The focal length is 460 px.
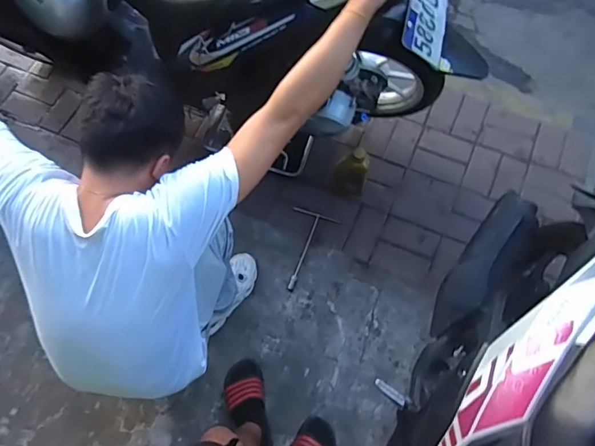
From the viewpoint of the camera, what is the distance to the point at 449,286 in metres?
1.187

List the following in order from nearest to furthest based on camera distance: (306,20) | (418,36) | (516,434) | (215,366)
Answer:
(516,434)
(418,36)
(306,20)
(215,366)

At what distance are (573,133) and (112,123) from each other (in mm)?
1691

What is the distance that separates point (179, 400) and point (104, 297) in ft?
2.016

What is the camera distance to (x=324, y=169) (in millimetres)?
1662

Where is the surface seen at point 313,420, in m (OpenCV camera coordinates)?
(0.047, 0.570, 1.312)

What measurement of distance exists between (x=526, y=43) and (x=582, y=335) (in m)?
1.559

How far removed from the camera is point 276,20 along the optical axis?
1016 millimetres

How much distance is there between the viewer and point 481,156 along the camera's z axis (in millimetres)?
1702

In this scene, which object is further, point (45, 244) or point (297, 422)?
point (297, 422)

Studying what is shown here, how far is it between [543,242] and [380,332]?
0.552 metres

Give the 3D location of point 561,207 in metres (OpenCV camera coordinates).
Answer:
(0.929, -0.055, 1.607)

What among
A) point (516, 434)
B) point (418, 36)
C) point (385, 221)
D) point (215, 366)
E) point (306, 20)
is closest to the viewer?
point (516, 434)

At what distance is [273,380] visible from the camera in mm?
1367

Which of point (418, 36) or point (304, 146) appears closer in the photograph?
point (418, 36)

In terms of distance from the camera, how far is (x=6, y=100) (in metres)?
1.894

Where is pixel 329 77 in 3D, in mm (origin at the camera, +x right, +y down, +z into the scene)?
(60, -273, 854)

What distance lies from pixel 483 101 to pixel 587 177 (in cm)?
47.0

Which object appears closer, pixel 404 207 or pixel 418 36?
pixel 418 36

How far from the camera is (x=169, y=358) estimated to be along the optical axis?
1015 mm

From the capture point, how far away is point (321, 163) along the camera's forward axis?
166.8 centimetres

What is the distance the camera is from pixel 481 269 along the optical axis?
3.757ft

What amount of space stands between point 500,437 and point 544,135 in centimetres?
135.1
